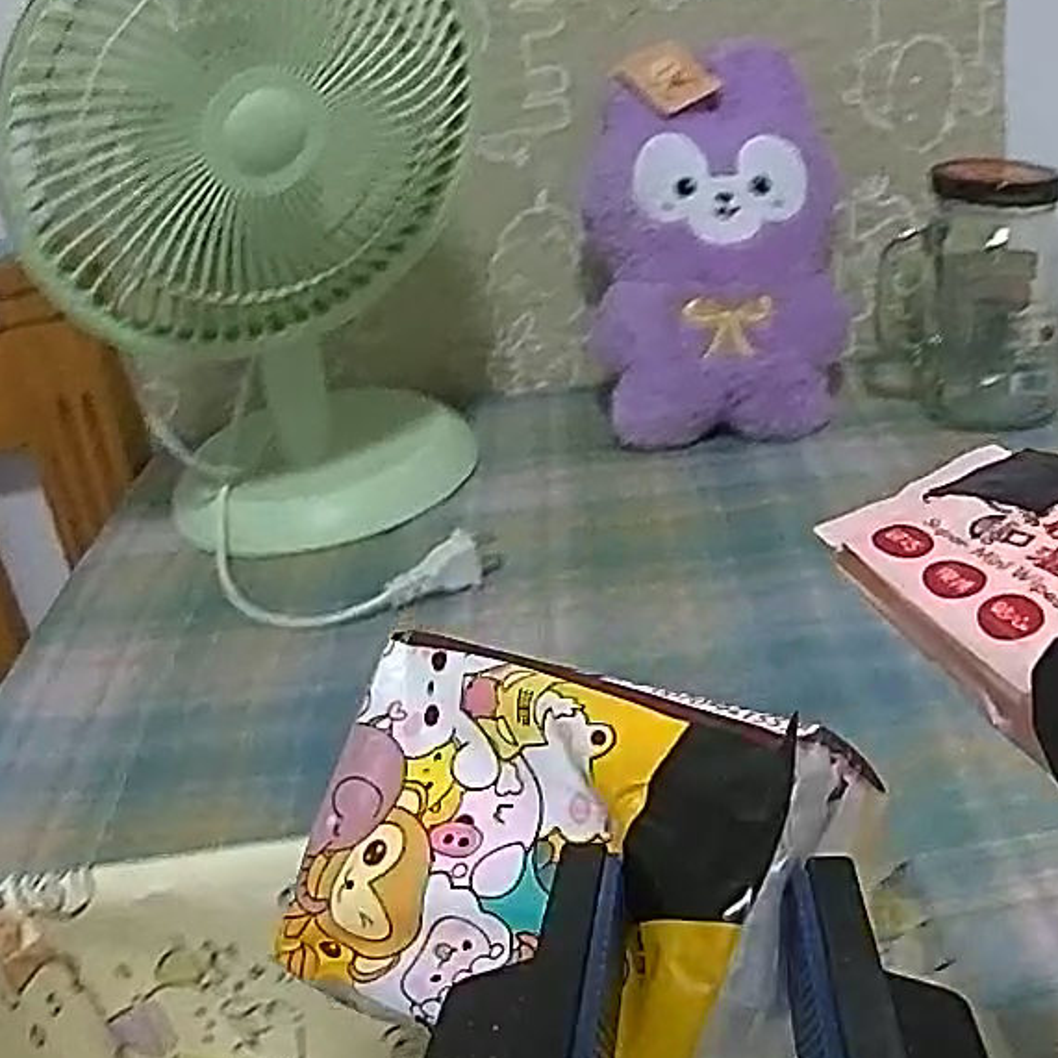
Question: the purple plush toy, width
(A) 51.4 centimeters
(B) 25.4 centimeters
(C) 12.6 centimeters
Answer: C

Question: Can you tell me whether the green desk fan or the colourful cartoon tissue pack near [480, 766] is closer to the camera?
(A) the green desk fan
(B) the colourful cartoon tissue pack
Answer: B

